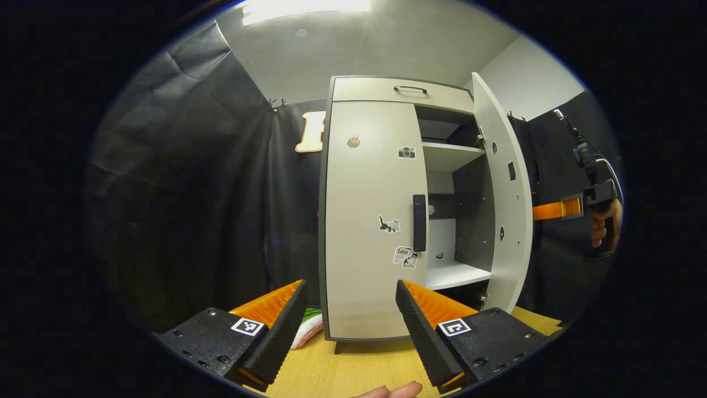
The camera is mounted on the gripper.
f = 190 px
Question: Quick one: depth of pixel x=311, y=131?
a: 1.734 m
b: 0.917 m
Answer: b

Question: How much is the distance from pixel x=310, y=99 to pixel x=311, y=131?
a: 0.359 m
b: 0.658 m
Answer: a

Question: depth from camera for pixel x=301, y=225
a: 0.870 m
b: 0.524 m
Answer: a

Question: depth of pixel x=491, y=119
a: 0.370 m
b: 0.249 m
c: 0.167 m
Answer: a

Question: Tell which is farther away: pixel x=310, y=99 or pixel x=363, y=245.
a: pixel x=310, y=99
b: pixel x=363, y=245
Answer: a

Question: Distance from pixel x=276, y=279 to pixel x=301, y=225?
a: 0.383 m
b: 0.205 m
Answer: a

Question: In terms of distance to the camera, which is greater: pixel x=226, y=300 or pixel x=276, y=279?
a: pixel x=276, y=279
b: pixel x=226, y=300
Answer: a

